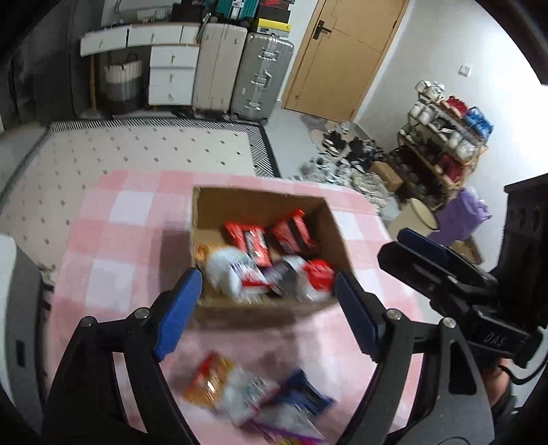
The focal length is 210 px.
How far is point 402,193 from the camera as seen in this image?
1.649 meters

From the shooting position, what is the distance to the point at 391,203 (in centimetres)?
159.8

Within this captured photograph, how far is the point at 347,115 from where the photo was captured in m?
2.442

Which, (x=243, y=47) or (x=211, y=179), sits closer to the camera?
(x=211, y=179)

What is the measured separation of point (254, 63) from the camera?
1243mm

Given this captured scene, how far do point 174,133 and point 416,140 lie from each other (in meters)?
1.984

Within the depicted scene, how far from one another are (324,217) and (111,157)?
1281 mm

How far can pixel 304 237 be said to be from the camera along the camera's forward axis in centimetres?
29.7

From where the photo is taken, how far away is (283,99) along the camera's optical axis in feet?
6.847

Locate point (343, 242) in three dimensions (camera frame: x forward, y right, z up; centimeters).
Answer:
(26.9, 9.8, -3.2)

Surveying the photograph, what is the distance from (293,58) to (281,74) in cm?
66.3

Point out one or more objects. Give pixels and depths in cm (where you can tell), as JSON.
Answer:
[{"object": "wooden shoe rack", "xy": [443, 145], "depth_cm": 127.2}, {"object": "blue-and-white packet", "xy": [301, 397], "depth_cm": 19.7}, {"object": "purple bag", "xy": [462, 212]}]

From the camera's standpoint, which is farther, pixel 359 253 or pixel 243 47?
pixel 243 47

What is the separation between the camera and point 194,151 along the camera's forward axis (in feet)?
3.996

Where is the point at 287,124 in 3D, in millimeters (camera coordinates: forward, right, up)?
(1908, 174, 903)

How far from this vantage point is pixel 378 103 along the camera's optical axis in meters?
2.182

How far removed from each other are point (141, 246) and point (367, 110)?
3012 millimetres

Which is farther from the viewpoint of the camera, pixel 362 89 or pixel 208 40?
pixel 362 89
